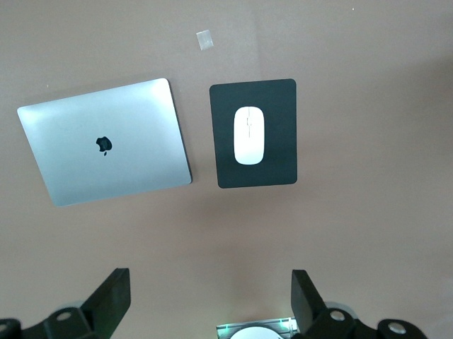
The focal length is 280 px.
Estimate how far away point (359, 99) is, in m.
0.511
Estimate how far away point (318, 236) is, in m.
0.597
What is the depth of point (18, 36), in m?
0.493
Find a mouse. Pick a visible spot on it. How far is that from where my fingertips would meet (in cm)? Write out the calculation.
Where the fingertips would meet: at (211, 276), depth ~ 16.4 cm
Mouse: at (249, 118), depth ~ 52.6 cm
Ahead = object depth - fingertip depth = 52.6 - 16.4 = 36.2 cm
Right of the fingertips ~ 5.0 cm
Down from the fingertips ~ -16.6 cm
Straight-line distance = sqrt(ahead**2 + right**2 + down**2) = sqrt(36.2**2 + 5.0**2 + (-16.6)**2) = 40.1 cm
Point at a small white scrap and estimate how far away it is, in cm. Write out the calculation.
Position in the image: (205, 40)
Opposite edges: (202, 31), (207, 48)
Size in the image = sqrt((207 - 202)**2 + (48 - 31)**2) = 18 px
Real size ~ 3.1 cm
Distance from the camera = focal length * real size / size in the image = 280 * 3.1 / 18 = 48.2 cm
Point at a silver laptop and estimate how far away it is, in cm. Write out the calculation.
Position in the image: (109, 143)
Opposite edges: (36, 159), (179, 130)
Size in the image = sqrt((179 - 36)**2 + (159 - 130)**2) = 146 px
Real size ~ 30.2 cm
Distance from the camera = focal length * real size / size in the image = 280 * 30.2 / 146 = 57.9 cm
